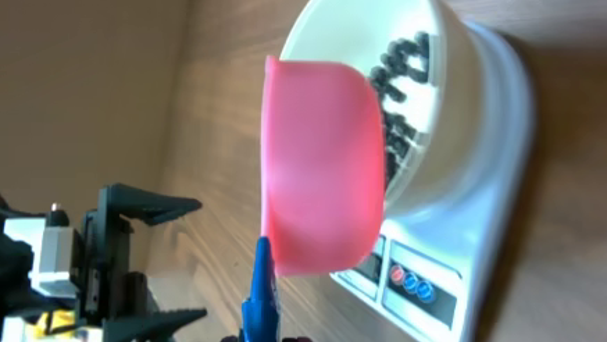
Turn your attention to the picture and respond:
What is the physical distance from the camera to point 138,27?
3.049 ft

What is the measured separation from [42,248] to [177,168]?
61.1 cm

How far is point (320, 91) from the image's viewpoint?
141 mm

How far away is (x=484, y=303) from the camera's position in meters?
0.297

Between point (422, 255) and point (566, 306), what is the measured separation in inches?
3.54

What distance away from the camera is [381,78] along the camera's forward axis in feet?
1.113

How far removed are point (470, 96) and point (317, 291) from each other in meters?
0.272

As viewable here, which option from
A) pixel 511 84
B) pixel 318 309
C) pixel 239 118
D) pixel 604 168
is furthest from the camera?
pixel 239 118

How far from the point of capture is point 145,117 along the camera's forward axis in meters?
0.982

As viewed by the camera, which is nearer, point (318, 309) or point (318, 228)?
point (318, 228)

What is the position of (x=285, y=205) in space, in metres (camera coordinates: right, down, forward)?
(-0.005, 0.010, 0.130)

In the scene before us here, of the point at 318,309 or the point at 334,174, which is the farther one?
the point at 318,309

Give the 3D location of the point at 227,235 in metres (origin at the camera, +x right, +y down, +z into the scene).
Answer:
(-0.114, 0.096, 0.660)

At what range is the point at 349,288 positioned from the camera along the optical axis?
0.387 m

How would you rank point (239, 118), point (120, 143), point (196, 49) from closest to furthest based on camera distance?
point (239, 118) < point (196, 49) < point (120, 143)

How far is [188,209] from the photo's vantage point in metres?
0.400

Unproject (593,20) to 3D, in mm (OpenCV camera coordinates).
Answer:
(160, -83, 264)

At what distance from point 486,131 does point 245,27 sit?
498mm

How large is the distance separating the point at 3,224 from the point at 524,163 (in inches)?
15.44

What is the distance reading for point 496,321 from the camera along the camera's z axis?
0.289 meters

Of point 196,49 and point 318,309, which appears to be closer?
point 318,309

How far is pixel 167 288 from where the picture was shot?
889 millimetres

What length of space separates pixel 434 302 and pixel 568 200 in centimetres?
10.4
